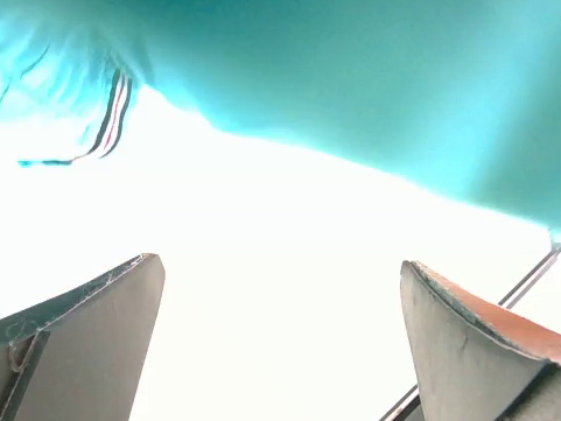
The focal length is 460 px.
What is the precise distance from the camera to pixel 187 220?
36.2 cm

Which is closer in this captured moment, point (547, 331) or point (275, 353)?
point (547, 331)

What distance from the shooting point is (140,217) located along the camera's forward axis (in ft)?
1.12

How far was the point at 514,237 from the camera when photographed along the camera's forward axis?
64.6 cm

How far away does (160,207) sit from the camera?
0.35 meters

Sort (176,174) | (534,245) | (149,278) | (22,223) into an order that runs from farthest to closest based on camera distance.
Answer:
(534,245)
(176,174)
(22,223)
(149,278)

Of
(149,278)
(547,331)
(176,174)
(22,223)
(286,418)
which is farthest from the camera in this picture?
(286,418)

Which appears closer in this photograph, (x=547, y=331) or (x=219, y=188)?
(x=547, y=331)

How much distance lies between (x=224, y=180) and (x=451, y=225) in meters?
0.31

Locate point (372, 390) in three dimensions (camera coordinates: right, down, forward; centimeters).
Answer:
(9.9, 19.3, 48.7)

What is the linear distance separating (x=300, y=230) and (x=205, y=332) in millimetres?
124

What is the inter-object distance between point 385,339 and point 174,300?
0.821 feet

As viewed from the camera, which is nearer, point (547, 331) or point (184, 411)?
point (547, 331)

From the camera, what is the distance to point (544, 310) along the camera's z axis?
0.70 metres

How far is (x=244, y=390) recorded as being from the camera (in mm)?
396

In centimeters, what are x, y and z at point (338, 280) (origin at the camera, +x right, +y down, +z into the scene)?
(5.8, 7.0, 45.5)

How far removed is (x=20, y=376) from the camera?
0.08 meters

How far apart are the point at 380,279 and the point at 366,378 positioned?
106 millimetres

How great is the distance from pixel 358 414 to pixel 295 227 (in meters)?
0.22

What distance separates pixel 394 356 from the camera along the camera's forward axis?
19.87 inches

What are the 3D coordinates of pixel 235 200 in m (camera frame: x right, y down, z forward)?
(-0.038, -0.009, 0.385)

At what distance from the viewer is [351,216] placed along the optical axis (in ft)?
1.51

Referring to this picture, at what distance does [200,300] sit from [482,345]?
0.31 meters
